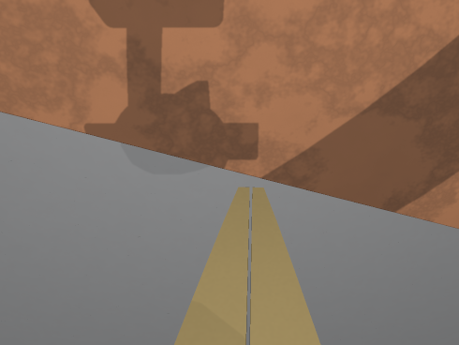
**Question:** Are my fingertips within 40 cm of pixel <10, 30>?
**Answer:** Yes

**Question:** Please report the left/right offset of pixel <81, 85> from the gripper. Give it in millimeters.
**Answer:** Left: 117 mm

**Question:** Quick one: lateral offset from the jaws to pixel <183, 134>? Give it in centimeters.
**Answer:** Left: 5.2 cm

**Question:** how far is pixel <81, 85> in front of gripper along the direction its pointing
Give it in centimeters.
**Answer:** 16.3 cm

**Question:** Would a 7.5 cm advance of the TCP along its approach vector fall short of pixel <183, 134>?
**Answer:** Yes

